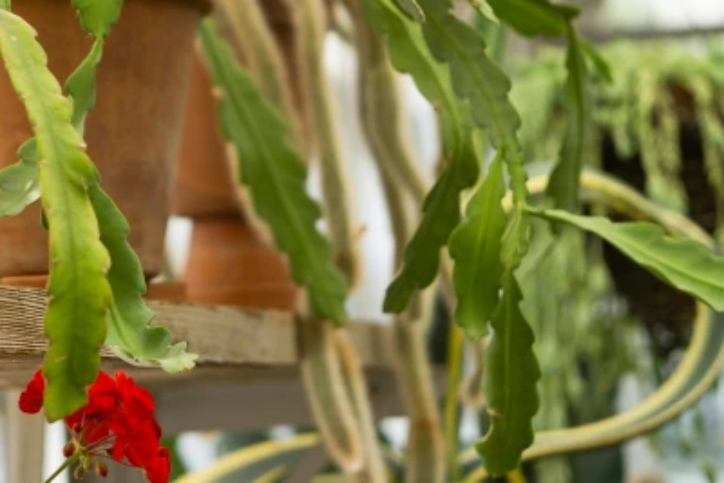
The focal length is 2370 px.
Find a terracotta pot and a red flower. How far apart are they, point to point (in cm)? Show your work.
Terracotta pot: pixel (114, 118), depth ≈ 157.6 cm
Red flower: pixel (111, 426), depth ≈ 153.5 cm
Gap in the image plane ≈ 19.7 cm
Depth gap = 157.6 - 153.5 = 4.1 cm
Distance = √(gap in the image plane² + depth gap²) = √(19.7² + 4.1²) = 20.1 cm
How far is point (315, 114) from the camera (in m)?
2.05
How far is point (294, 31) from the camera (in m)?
2.08
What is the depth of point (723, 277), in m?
1.52
